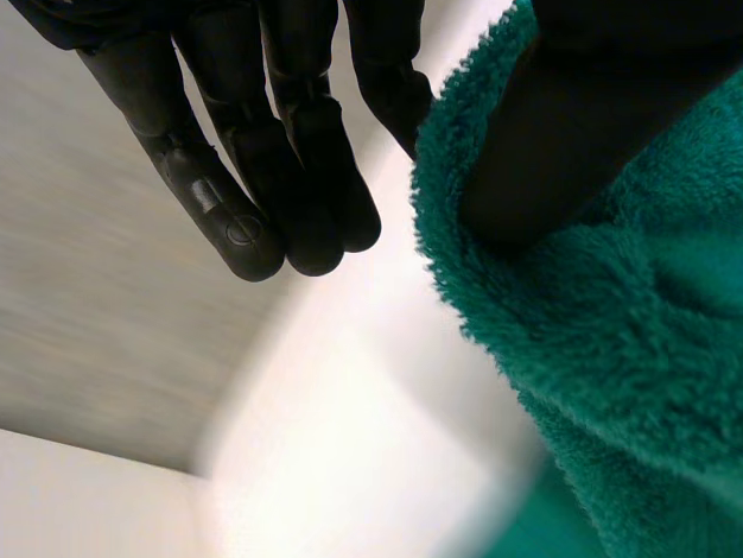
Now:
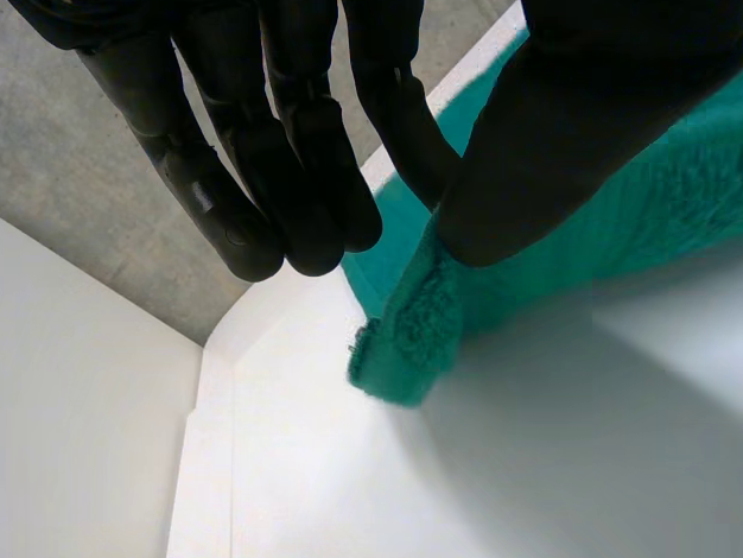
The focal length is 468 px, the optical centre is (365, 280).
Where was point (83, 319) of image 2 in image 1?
[59, 492]
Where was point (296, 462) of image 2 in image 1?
out of view
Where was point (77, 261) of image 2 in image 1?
[33, 428]
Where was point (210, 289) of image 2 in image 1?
[177, 410]
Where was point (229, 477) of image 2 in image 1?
out of view
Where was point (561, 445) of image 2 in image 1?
out of view
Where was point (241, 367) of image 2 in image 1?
[237, 493]
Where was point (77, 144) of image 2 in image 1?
[9, 317]
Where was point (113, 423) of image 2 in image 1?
out of view
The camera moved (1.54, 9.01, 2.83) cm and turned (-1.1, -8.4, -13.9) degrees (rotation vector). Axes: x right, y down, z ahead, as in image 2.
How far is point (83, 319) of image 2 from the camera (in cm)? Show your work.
In image 1: (59, 492)
Lens distortion: small
Corrected for the turn = (59, 492) rotated by (1.1, 8.4, 13.9) degrees = (114, 400)
Disparity in y = 400 - 319 = 81 px
Pixels from centre = 400 - 280 = 120 px
Depth = (focal length × move down - pixels from centre × move ahead) / disparity = (468 × 9.01 - 120 × 2.83) / 81 = (4216.68 - 339.6) / 81 = 3877.08 / 81 = 47.9 cm
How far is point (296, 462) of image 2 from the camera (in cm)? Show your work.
In image 1: out of view, so can't triangulate
Depth ≈ 29.3 cm
